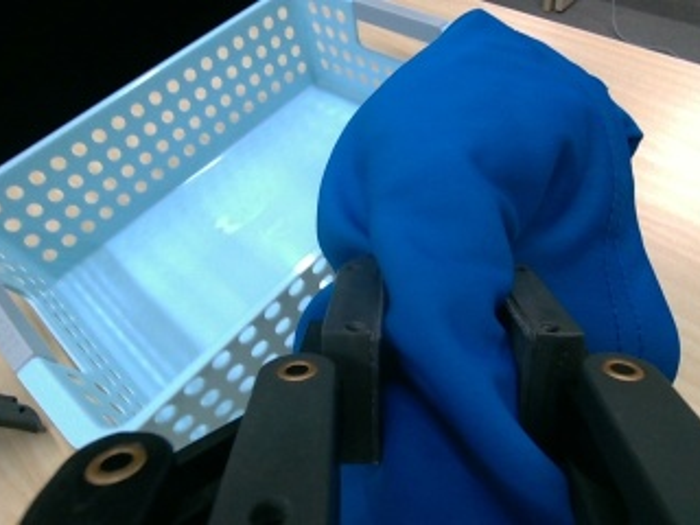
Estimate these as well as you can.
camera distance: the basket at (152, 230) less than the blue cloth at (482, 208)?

No.

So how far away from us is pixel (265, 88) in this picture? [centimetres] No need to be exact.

40 centimetres.

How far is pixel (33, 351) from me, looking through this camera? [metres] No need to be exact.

0.21 metres.

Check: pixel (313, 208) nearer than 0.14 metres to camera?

No.

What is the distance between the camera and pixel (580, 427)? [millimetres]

67 millimetres.

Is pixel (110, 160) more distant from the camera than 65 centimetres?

No.

